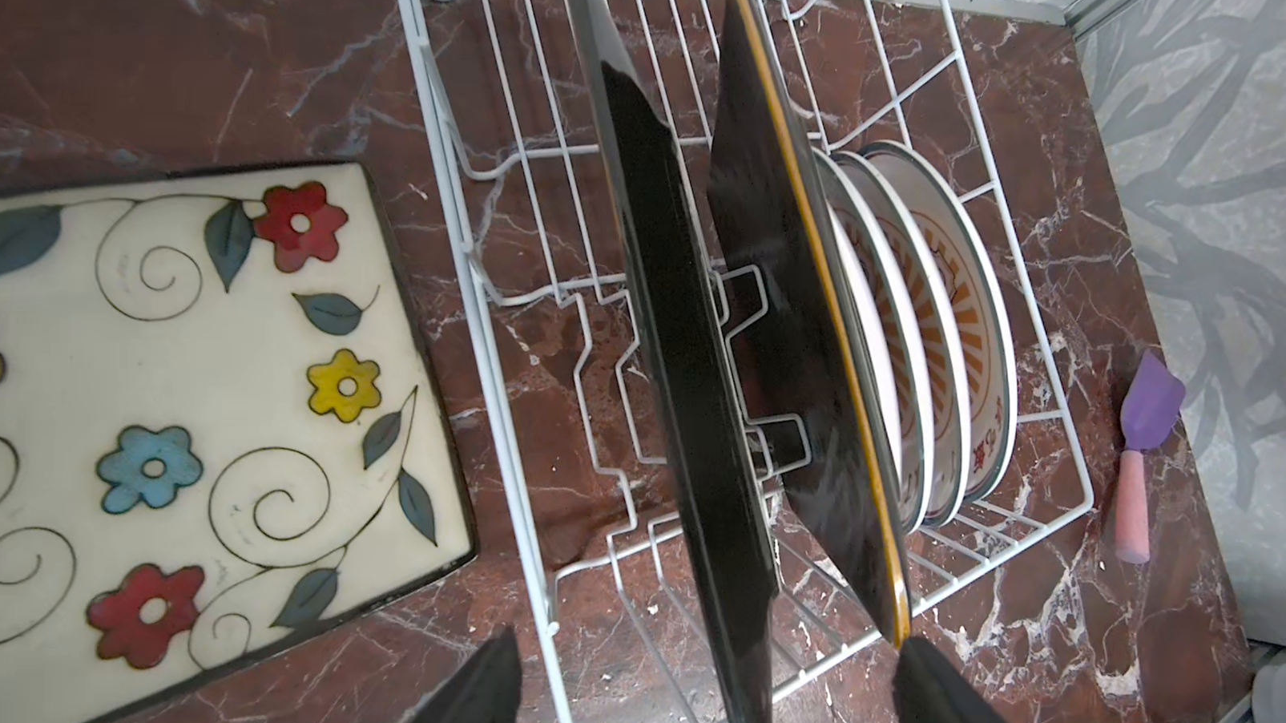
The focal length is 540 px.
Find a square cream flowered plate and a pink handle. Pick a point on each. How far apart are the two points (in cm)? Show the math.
Square cream flowered plate: at (199, 464), depth ~ 24.9 cm
Pink handle: at (1134, 551), depth ~ 47.7 cm
Difference in the image plane ~ 62.2 cm
Depth difference = 47.7 - 24.9 = 22.8 cm
Distance = sqrt(difference in the image plane**2 + depth difference**2) = sqrt(62.2**2 + 22.8**2) = 66.2 cm
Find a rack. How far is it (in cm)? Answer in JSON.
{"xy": [637, 628], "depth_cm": 32.4}
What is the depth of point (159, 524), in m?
0.240
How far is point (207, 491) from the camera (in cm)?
24.9
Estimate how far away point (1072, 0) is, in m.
0.659
